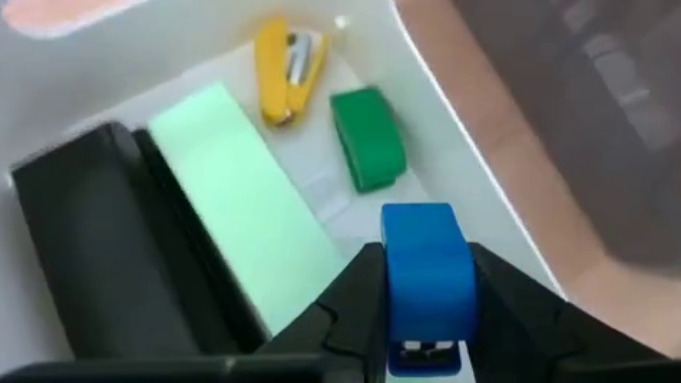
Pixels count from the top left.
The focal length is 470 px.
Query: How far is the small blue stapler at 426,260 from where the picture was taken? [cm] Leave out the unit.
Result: 8.7
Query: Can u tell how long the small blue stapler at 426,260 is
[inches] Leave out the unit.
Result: 1.4
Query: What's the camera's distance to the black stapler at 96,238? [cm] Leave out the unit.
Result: 11.9
